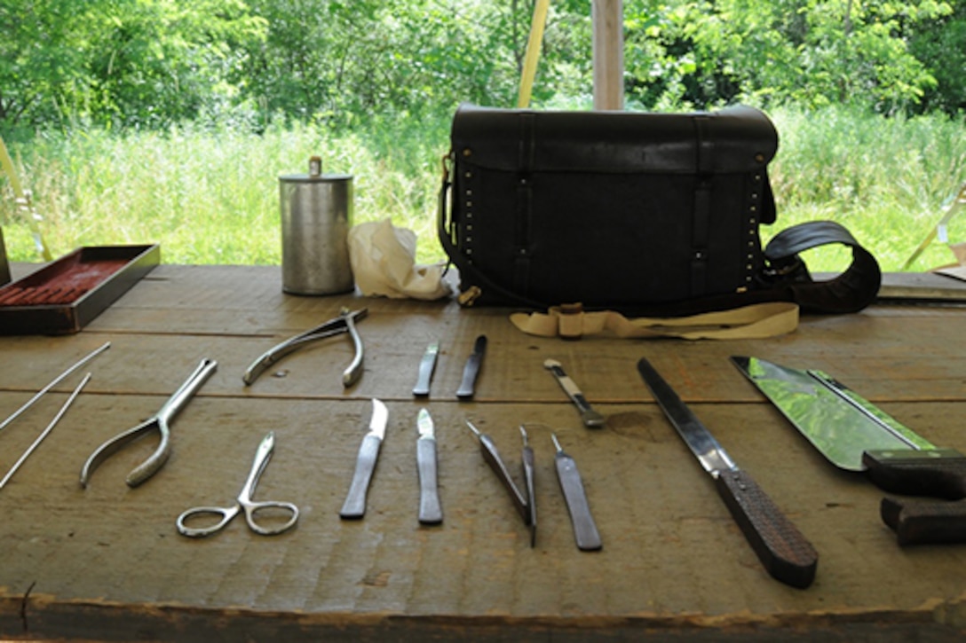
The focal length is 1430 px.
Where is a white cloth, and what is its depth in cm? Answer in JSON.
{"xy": [392, 263], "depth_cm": 156.5}
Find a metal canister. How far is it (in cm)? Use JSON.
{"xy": [316, 231], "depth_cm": 157.5}
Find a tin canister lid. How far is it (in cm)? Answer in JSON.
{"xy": [314, 174], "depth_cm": 156.9}
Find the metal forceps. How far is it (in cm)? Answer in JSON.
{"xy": [150, 426], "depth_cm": 115.2}
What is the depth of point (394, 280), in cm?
156.5
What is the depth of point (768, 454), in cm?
112.0
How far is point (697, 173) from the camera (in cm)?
152.8
